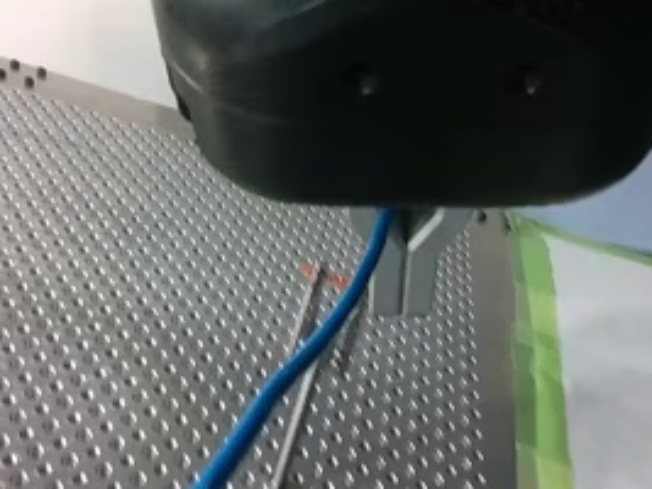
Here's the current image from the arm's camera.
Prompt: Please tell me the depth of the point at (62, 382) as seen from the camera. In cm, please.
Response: 47.6 cm

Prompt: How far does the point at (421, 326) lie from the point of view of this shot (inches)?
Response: 24.3 in

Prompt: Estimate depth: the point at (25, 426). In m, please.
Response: 0.442 m

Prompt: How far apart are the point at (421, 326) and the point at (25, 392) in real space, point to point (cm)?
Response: 30.7 cm

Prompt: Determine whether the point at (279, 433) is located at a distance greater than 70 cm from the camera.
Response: No

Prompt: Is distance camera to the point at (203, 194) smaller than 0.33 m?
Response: No

